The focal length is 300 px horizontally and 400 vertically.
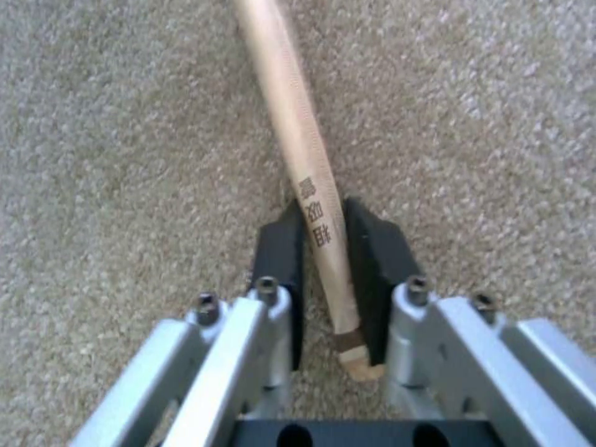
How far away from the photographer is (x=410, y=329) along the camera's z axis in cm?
8.0

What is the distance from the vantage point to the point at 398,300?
0.081m

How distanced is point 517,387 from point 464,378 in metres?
0.011

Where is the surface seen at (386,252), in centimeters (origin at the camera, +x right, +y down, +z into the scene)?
(2.7, 0.7, 9.2)

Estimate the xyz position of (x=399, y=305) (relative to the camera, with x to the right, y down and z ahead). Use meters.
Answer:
(0.027, 0.017, 0.080)

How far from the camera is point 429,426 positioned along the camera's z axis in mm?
51

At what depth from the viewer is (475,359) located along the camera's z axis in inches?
2.37

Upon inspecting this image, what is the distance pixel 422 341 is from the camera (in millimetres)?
78

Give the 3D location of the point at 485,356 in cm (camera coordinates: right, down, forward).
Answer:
(3.8, 2.0, 6.0)

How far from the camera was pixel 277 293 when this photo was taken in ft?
0.269

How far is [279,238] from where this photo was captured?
0.100 m

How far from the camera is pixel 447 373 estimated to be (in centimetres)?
6.9

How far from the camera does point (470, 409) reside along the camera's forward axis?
0.206ft
